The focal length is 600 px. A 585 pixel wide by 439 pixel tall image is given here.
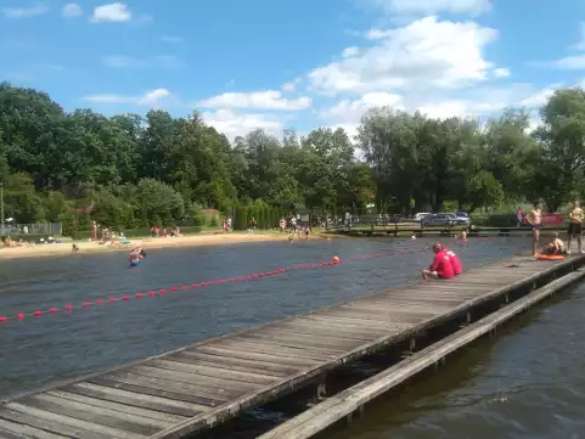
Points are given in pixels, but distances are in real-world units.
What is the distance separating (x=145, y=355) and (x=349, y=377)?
14.3 feet

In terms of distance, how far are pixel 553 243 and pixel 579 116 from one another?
40984 mm

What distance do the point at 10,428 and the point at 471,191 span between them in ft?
220

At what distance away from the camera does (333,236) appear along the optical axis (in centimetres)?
5909

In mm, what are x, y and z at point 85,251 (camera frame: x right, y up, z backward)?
(-15708, -2405, -45483)

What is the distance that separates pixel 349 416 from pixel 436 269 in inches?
390

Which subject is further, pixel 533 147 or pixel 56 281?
pixel 533 147

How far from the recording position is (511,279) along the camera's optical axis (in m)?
16.6

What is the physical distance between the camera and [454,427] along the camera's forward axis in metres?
7.90

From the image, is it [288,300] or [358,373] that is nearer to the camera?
[358,373]

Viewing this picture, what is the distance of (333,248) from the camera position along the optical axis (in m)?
42.8

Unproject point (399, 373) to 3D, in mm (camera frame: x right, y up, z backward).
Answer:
(1554, -2244, -8730)

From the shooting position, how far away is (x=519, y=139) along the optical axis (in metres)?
66.2

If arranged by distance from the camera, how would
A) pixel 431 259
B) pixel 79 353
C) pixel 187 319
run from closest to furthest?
pixel 79 353
pixel 187 319
pixel 431 259

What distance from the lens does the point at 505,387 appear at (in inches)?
373

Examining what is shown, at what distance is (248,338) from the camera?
9.97 metres

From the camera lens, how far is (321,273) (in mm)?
26635

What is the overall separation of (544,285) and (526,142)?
1959 inches

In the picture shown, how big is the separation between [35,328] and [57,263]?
73.9ft

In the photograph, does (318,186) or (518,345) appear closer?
(518,345)

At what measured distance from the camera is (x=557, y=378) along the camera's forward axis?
978 centimetres

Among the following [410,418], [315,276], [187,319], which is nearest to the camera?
[410,418]

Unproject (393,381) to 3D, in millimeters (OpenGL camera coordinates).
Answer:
(1422, -2281, -8471)
